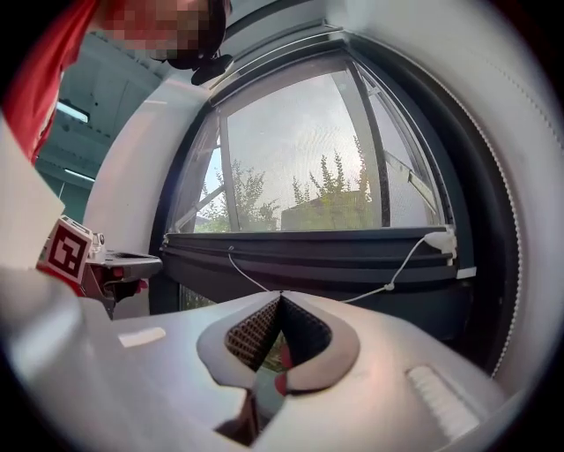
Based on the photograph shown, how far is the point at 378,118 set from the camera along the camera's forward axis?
0.304 m

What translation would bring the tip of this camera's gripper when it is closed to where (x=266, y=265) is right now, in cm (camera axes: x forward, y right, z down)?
(7.3, -1.1, 0.1)

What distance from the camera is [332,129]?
425 mm

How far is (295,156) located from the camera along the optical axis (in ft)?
1.661

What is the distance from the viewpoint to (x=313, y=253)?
15.6cm

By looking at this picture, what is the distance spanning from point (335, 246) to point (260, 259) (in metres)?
0.103

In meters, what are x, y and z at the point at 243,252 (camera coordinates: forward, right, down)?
(0.202, -0.056, 0.041)

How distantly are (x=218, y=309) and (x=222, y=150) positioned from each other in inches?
28.92

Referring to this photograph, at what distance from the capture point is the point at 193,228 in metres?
0.503

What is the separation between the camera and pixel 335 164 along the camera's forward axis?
45.1 centimetres

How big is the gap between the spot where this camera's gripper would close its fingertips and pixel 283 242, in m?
0.079

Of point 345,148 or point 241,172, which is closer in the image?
point 345,148

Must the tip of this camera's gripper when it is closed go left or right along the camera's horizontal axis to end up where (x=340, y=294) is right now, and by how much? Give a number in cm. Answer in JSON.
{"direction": "right", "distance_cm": 7.8}

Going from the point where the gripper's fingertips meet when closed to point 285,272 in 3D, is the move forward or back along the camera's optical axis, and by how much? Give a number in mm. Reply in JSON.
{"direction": "forward", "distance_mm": 58}

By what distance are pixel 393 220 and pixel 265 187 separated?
0.511 metres

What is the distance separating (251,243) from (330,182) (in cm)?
40.4

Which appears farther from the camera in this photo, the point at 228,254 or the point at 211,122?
the point at 211,122

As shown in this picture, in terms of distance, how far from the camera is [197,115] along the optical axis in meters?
0.484

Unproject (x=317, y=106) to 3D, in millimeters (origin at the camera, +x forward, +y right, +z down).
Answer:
(423, 151, -477)

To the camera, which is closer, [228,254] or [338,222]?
[228,254]

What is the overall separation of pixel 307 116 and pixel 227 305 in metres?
0.635

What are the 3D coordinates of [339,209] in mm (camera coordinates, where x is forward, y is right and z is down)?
(475, 223, -60)

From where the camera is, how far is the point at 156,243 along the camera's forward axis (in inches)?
14.26

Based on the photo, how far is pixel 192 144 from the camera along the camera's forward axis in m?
0.458

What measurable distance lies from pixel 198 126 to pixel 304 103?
0.479 metres

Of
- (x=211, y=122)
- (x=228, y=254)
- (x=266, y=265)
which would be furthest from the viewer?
(x=211, y=122)

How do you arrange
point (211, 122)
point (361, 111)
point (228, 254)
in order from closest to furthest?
point (228, 254)
point (361, 111)
point (211, 122)
